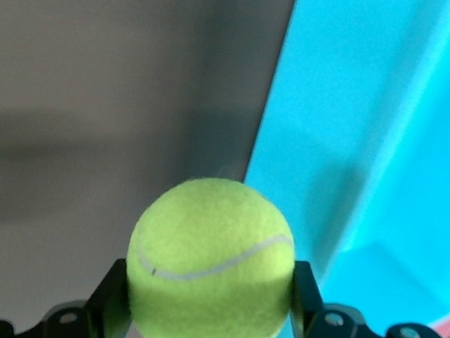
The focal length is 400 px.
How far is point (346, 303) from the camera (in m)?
0.376
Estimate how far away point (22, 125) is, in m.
0.183
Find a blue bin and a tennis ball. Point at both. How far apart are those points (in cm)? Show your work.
Blue bin: pixel (416, 132), depth ≈ 37.5 cm
Tennis ball: pixel (210, 261), depth ≈ 13.2 cm
Offset in the image plane ≈ 17.9 cm
Depth offset = 37.5 − 13.2 = 24.3 cm
Total distance = √(offset in the image plane² + depth offset²) = √(17.9² + 24.3²) = 30.2 cm
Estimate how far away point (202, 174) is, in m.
0.257
